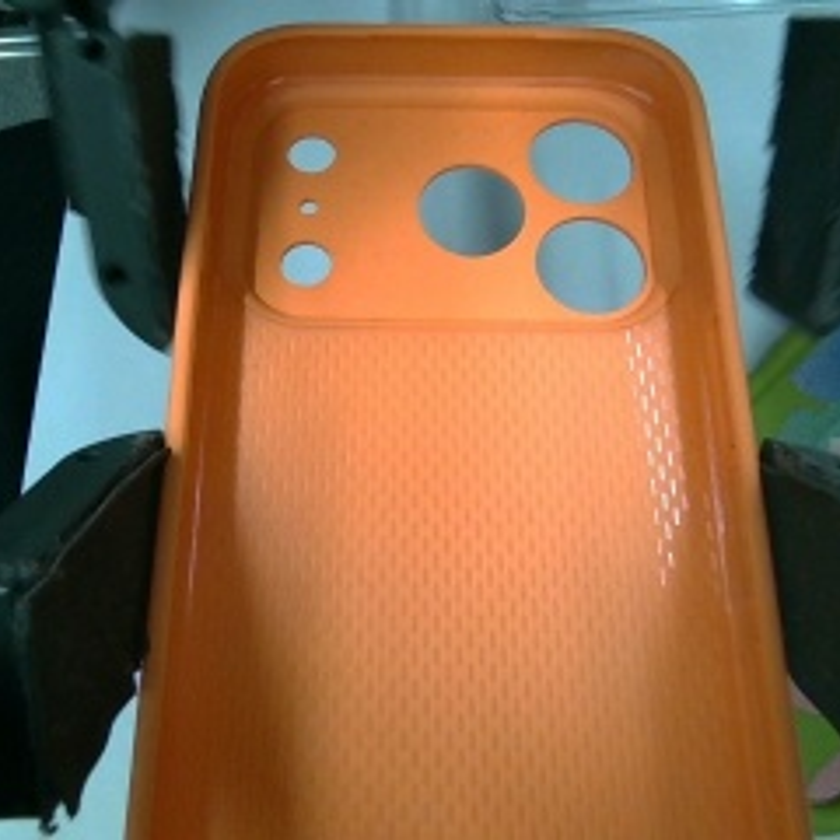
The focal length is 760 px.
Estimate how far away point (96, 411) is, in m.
0.204
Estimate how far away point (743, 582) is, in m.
0.081
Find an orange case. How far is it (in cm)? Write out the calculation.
Position in the image: (467, 656)
Endpoints: (170, 434), (751, 431)
Apparent span = sqrt((751 - 170)^2 + (434 - 431)^2) = 581 px
Real span: about 6.5 cm
Distance = focal length * real span / apparent span = 760 * 6.5 / 581 = 8.5 cm
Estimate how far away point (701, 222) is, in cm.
9.5
